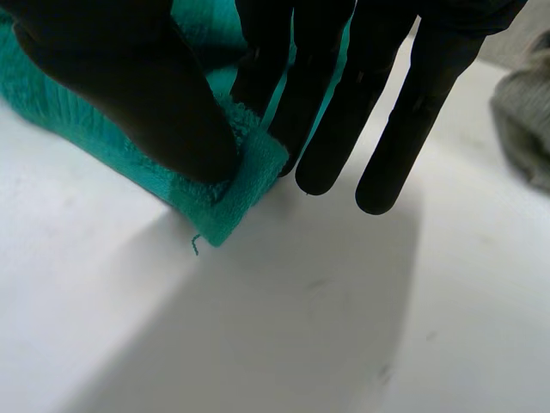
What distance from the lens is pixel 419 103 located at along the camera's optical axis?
0.115 metres

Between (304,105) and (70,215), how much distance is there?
3.68 inches

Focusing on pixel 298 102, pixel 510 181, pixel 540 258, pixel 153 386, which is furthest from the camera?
pixel 510 181

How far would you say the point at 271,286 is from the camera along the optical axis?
0.113m

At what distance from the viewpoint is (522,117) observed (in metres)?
0.226

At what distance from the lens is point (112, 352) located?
87 millimetres

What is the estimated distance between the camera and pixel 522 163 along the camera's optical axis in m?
0.220

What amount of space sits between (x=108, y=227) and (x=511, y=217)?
0.196m

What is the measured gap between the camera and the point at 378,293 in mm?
121

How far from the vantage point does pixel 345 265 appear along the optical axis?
0.128 meters

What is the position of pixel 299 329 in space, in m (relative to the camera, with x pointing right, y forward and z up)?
(0.008, 0.103, -0.039)

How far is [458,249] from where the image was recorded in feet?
0.490

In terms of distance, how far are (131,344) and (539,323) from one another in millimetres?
143

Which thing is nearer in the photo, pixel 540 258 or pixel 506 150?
pixel 540 258

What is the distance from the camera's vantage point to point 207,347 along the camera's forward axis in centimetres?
9.3

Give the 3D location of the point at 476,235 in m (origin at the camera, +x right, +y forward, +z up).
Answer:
(0.098, 0.161, -0.015)

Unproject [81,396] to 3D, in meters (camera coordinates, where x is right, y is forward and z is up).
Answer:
(-0.045, 0.078, -0.045)

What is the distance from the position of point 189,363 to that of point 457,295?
101mm

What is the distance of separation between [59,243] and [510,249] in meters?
0.188

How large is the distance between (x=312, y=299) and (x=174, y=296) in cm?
4.4

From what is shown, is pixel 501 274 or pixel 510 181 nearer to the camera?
pixel 501 274

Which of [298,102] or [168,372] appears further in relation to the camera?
[298,102]

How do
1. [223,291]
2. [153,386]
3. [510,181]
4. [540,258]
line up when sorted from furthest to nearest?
[510,181] → [540,258] → [223,291] → [153,386]
